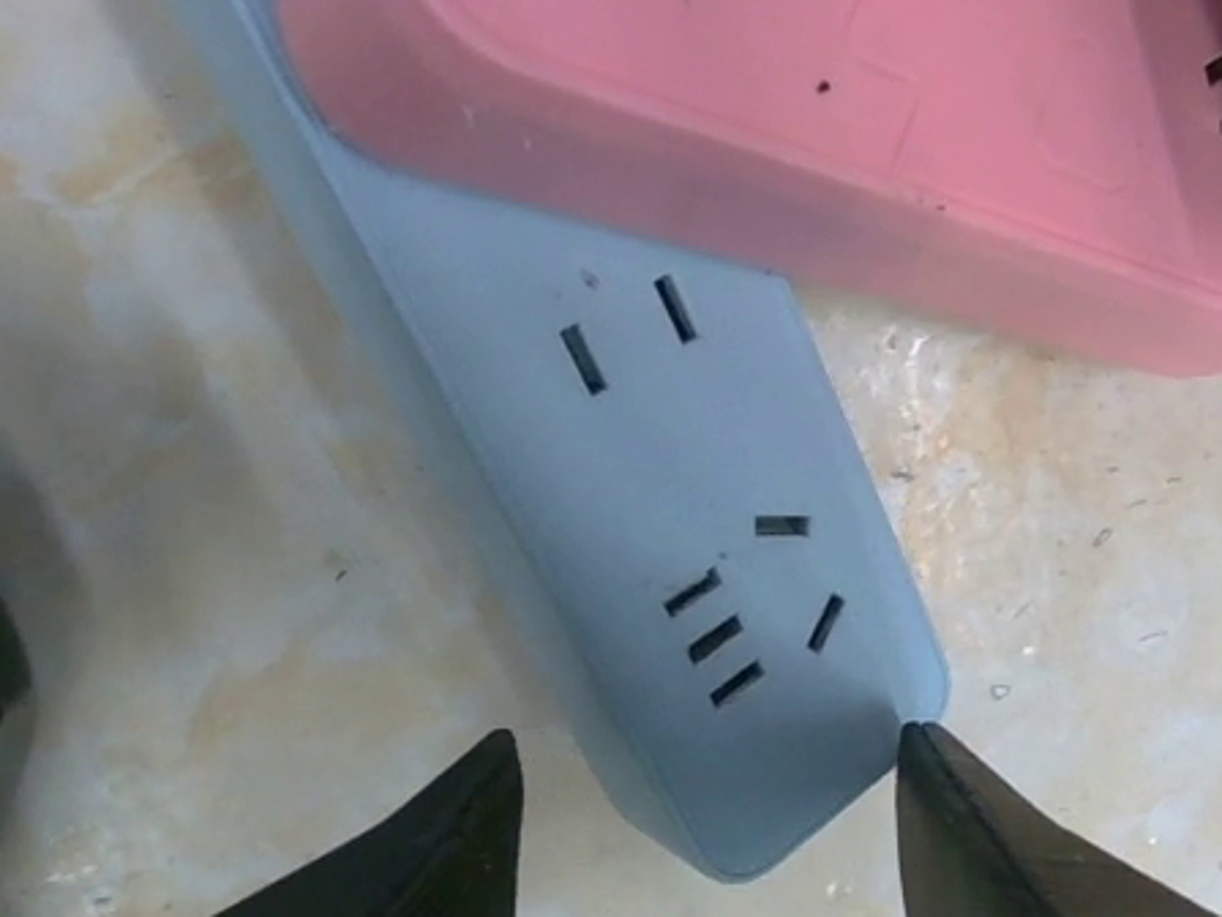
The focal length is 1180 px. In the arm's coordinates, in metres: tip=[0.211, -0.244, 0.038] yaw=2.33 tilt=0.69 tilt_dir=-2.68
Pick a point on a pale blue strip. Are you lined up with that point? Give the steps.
Pale blue strip: pixel (688, 549)
Where the gripper would land if it went straight down: (717, 753)
Error right in the image ≈ -0.005 m
Error up in the image ≈ 0.027 m
Image right, in the arm's axes = (cos(yaw), sin(yaw)) = (cos(2.33), sin(2.33)) = (-0.688, 0.725)
Image up, in the arm's axes = (-sin(yaw), cos(yaw)) = (-0.725, -0.688)
Move = error right × image right + error up × image up = -0.005 × (-0.688, 0.725) + 0.027 × (-0.725, -0.688) = (-0.016, -0.022) m
Target = tip + move = (0.211, -0.244) + (-0.016, -0.022) = (0.195, -0.266) m
Distance to move = √((-0.016)² + (-0.022)²) = 0.027 m
Lined up (within 0.02 m)? 0.027 ≥ 0.02, so no
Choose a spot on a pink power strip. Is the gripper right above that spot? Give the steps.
Pink power strip: pixel (855, 137)
Where the gripper would land if it went straight down: (717, 753)
Error right in the image ≈ 0.005 m
Error up in the image ≈ 0.068 m
Image right, in the arm's axes = (cos(yaw), sin(yaw)) = (cos(2.33), sin(2.33)) = (-0.688, 0.725)
Image up, in the arm's axes = (-sin(yaw), cos(yaw)) = (-0.725, -0.688)
Move = error right × image right + error up × image up = 0.005 × (-0.688, 0.725) + 0.068 × (-0.725, -0.688) = (-0.053, -0.043) m
Target = tip + move = (0.211, -0.244) + (-0.053, -0.043) = (0.158, -0.287) m
Distance to move = √((-0.053)² + (-0.043)²) = 0.068 m
Lined up (within 0.02 m)? 0.068 ≥ 0.02, so no
